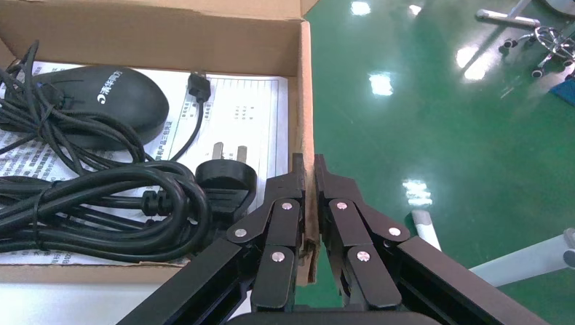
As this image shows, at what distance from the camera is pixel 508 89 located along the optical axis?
1.384 meters

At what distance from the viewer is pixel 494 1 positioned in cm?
172.3

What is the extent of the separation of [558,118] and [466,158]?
61.2cm

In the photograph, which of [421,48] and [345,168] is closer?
[345,168]

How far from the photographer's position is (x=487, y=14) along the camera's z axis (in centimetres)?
161.7

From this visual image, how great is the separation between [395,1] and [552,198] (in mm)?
1076

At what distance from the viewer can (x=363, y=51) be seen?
1.289m

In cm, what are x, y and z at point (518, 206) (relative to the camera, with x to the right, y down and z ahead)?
(80.5, 15.5, 108.5)

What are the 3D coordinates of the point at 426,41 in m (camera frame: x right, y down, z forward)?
(0.630, -0.550, 1.418)

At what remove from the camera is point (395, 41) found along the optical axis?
1366 mm

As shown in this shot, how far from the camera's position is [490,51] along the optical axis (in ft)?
4.890

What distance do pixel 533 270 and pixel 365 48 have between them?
0.994 meters

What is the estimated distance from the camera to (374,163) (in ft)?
3.412

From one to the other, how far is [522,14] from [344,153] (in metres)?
1.538

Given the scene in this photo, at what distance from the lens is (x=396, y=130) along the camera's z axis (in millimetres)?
1128

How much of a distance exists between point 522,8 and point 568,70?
0.412m

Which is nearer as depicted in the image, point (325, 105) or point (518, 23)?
point (325, 105)

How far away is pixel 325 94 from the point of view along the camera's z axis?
3.724ft

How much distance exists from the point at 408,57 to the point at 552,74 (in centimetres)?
79.4

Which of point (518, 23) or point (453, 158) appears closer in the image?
point (453, 158)

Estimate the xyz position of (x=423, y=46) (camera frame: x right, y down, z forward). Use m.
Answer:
(0.601, -0.513, 1.390)
